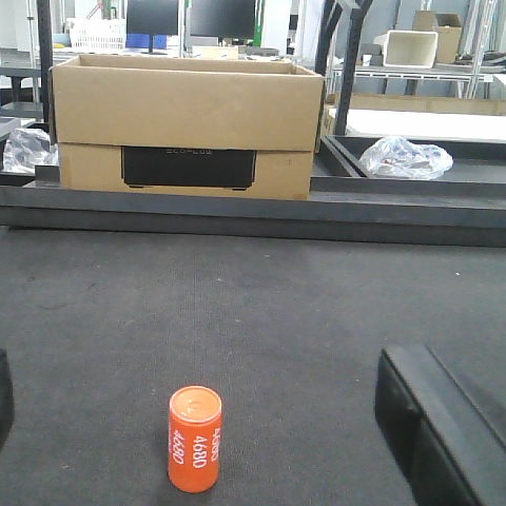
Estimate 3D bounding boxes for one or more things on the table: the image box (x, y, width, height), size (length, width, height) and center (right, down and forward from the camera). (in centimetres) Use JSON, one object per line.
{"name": "orange cylindrical bottle", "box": [169, 386, 53, 107], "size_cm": [4.4, 4.3, 8.0], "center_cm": [-5.2, 16.7, 46.6]}

